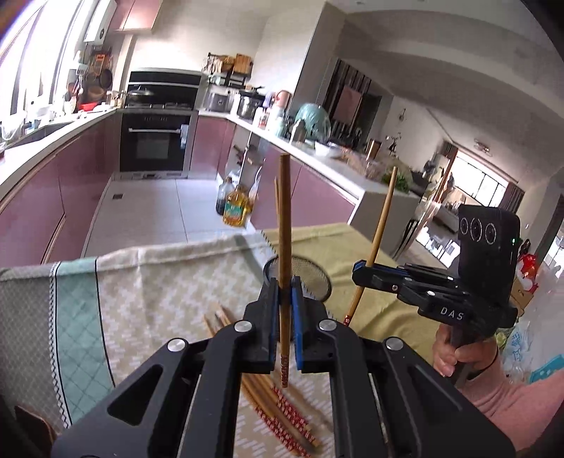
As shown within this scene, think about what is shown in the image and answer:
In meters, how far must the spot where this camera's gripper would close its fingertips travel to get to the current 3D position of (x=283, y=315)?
0.021

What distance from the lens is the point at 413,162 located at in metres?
4.600

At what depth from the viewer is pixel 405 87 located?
2.922m

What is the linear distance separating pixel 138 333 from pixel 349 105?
160.83 inches

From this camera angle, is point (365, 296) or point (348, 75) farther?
point (348, 75)

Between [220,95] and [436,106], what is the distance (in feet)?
13.067

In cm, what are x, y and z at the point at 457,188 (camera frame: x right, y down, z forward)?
(439.5, -101.5, 412.0)

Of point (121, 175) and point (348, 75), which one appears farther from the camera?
point (348, 75)

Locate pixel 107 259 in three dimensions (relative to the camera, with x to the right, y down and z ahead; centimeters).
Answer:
(-28.4, 5.0, 26.4)

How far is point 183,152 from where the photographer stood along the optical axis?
6.765ft

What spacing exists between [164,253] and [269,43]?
268.5 cm

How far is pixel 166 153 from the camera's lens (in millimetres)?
1968

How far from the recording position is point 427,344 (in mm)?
315

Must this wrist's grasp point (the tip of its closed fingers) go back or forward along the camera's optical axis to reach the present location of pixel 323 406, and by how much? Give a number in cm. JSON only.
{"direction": "forward", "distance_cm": 7.2}

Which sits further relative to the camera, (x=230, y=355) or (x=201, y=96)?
(x=201, y=96)

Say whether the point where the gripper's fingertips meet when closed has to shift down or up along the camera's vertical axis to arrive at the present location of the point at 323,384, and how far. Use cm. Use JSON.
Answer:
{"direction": "down", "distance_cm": 17.4}

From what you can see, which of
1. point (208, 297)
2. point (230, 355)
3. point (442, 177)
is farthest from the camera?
point (442, 177)

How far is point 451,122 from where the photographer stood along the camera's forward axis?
3277 mm

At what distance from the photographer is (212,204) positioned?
1962 millimetres

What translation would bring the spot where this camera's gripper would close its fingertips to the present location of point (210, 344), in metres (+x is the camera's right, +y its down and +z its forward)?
(-0.026, 0.007, -0.064)

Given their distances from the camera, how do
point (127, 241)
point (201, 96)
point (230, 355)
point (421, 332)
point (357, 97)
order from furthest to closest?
1. point (357, 97)
2. point (201, 96)
3. point (127, 241)
4. point (421, 332)
5. point (230, 355)

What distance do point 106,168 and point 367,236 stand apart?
2315 mm

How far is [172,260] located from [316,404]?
0.306m

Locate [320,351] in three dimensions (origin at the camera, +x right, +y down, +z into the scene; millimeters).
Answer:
(14, 45, 69)

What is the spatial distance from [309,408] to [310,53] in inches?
82.59

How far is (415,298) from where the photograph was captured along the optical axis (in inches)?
5.41

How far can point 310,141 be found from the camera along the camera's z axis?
156.4cm
